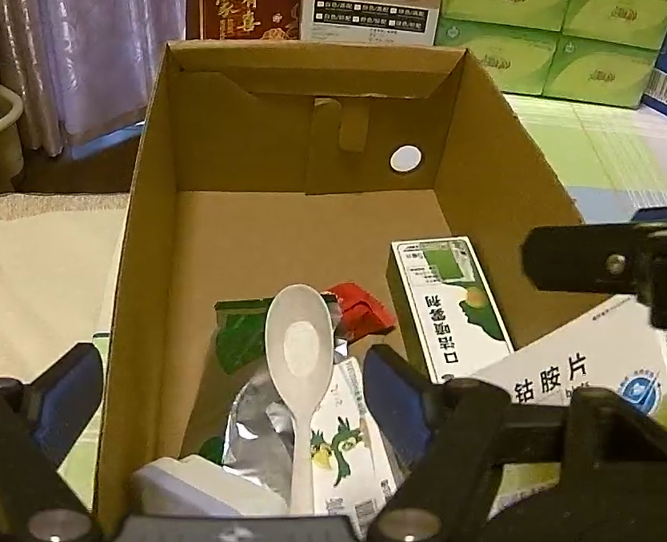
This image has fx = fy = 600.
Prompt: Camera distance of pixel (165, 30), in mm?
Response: 1479 millimetres.

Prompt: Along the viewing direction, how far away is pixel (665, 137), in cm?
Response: 59.4 centimetres.

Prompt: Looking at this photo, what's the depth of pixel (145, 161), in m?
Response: 0.283 metres.

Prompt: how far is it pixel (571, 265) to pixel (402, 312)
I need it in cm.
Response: 21.1 centimetres.

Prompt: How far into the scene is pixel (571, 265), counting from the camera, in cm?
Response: 16.7 centimetres.

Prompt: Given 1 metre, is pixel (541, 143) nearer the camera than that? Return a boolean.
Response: True

